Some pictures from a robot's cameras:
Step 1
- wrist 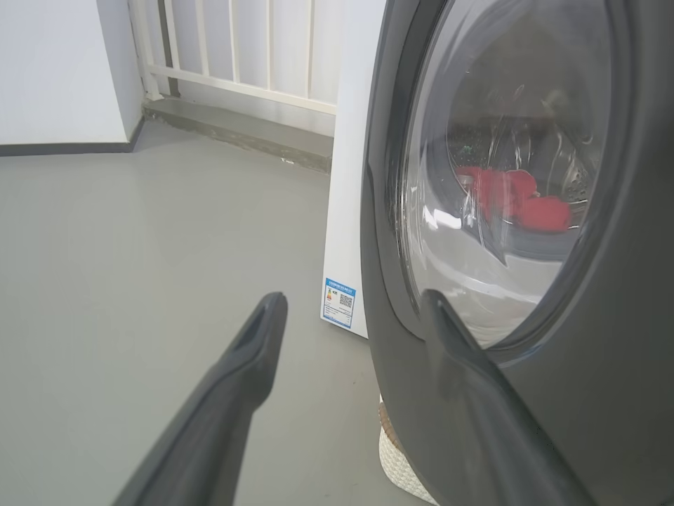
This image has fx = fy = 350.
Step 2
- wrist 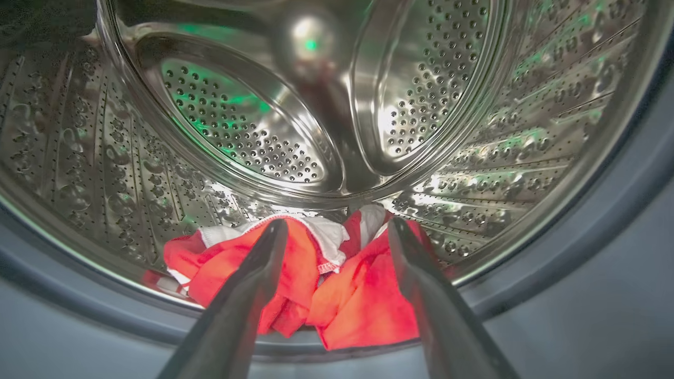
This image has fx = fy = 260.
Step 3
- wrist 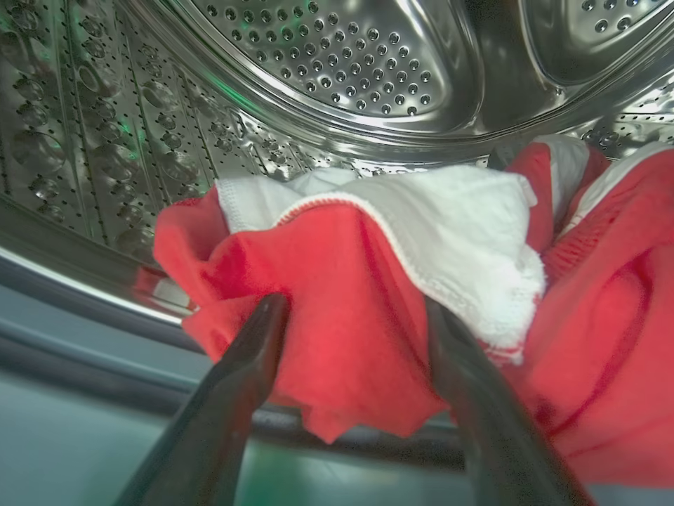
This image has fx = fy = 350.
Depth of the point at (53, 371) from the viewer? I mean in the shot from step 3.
From where the picture was taken, the point at (53, 371) is about 11.5 cm away.

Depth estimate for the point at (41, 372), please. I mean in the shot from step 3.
The range from the camera to the point at (41, 372) is 11.3 cm.

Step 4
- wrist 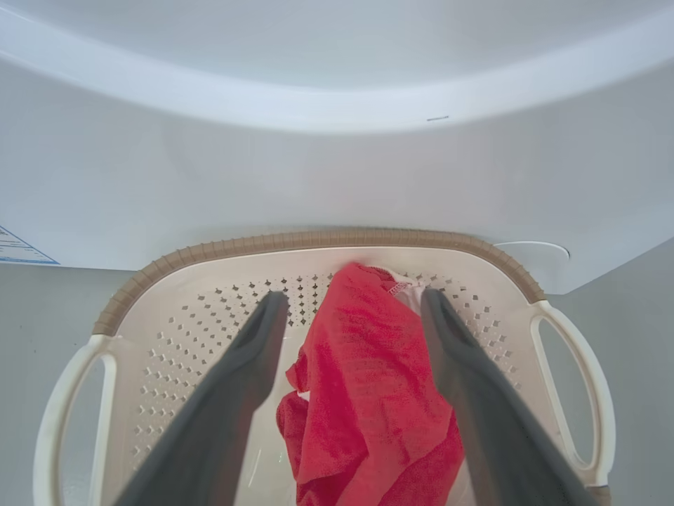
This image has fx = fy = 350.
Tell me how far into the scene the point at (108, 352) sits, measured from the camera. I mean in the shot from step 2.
The point at (108, 352) is at a depth of 13.7 cm.

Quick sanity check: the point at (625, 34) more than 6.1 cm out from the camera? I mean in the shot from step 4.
Yes

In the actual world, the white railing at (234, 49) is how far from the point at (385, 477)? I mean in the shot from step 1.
From the white railing at (234, 49) to the point at (385, 477) it is 133.9 cm.

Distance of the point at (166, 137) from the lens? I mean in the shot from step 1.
Looking through the camera, the point at (166, 137) is about 136.8 cm away.

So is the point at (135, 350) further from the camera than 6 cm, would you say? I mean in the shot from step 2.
Yes

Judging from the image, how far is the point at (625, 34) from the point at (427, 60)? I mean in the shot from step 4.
As the crow flies, the point at (625, 34) to the point at (427, 60) is 7.8 cm.

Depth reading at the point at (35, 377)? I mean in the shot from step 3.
From the lens, the point at (35, 377) is about 11.1 cm away.

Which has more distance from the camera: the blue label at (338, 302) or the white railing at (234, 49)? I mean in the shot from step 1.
Between the white railing at (234, 49) and the blue label at (338, 302), the one lying at greater depth is the white railing.

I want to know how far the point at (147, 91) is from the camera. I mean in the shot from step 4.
The distance from the camera to the point at (147, 91) is 16.6 cm.

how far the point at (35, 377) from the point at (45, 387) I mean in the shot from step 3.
A string stretched from the point at (35, 377) to the point at (45, 387) would measure 0.5 cm.

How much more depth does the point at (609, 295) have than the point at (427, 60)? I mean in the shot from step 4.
Depth-wise, the point at (609, 295) exceeds the point at (427, 60) by 24.5 cm.

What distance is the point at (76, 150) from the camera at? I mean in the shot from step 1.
The point at (76, 150) appears at a camera distance of 122.1 cm.

